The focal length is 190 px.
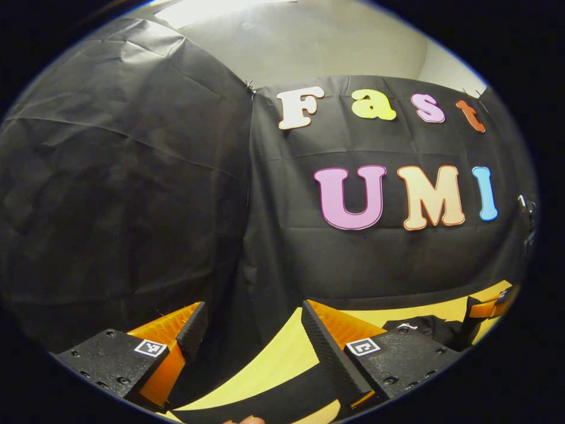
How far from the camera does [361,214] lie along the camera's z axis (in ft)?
2.395

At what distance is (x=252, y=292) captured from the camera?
2.683 ft

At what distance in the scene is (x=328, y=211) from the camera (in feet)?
2.586

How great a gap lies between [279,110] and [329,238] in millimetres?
830

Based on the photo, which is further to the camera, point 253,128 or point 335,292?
point 253,128

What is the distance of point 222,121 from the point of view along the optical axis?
673 millimetres

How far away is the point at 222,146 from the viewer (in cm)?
68.0

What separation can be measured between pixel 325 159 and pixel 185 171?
59.9cm

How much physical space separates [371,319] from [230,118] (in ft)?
3.486

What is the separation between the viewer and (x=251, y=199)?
35.53 inches

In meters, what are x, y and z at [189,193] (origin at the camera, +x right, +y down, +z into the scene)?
(-0.268, -0.062, 0.489)

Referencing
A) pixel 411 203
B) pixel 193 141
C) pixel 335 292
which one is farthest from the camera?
pixel 335 292

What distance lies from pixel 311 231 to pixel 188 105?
0.749 m

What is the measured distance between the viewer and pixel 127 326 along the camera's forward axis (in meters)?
0.202

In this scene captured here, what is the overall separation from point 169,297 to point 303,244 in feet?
1.993

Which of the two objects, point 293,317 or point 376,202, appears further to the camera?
point 376,202

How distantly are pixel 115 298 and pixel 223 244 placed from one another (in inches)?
18.05

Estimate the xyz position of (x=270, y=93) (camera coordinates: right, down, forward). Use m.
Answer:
(-0.044, -0.855, 0.961)

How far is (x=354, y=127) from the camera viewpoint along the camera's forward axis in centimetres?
75.3

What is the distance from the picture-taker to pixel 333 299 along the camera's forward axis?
741 millimetres

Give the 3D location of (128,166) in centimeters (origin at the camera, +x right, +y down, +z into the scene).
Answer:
(-32.1, -11.3, 28.5)

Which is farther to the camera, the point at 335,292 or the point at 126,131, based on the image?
the point at 335,292

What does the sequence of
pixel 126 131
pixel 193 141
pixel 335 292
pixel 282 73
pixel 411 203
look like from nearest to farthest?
pixel 126 131 → pixel 193 141 → pixel 411 203 → pixel 335 292 → pixel 282 73
